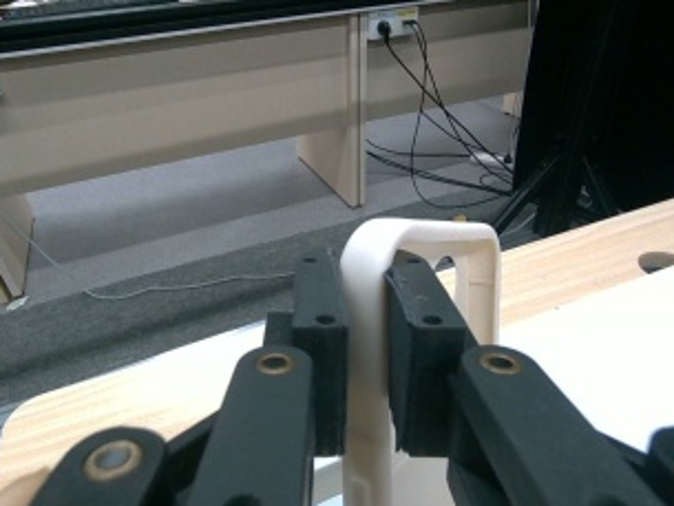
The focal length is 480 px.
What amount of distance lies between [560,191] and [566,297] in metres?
1.135

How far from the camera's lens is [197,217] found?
5.823 feet

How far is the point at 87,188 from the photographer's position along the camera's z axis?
77.99 inches

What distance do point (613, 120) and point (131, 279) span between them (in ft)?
4.770

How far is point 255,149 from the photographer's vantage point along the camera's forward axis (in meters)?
2.268

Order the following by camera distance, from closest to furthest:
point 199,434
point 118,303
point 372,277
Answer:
point 199,434
point 372,277
point 118,303

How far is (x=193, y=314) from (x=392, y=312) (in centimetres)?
132.5

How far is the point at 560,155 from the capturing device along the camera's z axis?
138.8 centimetres

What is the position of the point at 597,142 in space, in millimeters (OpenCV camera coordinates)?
(720, -306, 1352)

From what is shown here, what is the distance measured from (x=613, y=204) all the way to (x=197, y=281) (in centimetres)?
122.0

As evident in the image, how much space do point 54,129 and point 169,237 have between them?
1.784ft

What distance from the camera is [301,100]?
4.908ft

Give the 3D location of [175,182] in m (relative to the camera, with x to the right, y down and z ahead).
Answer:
(-0.690, -0.302, 2.020)

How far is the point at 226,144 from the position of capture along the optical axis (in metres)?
1.470

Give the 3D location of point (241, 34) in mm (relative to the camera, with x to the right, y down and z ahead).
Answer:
(-264, -605, 1313)

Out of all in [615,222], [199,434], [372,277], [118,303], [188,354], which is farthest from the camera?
[118,303]

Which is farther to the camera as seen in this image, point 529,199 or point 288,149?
point 288,149

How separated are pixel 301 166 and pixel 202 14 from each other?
1.269 m

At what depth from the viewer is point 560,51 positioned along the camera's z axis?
1243mm

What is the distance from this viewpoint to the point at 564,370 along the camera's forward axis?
1.071 feet

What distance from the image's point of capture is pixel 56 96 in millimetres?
1178

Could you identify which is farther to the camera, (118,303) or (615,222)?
(118,303)

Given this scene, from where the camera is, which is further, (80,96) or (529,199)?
(529,199)
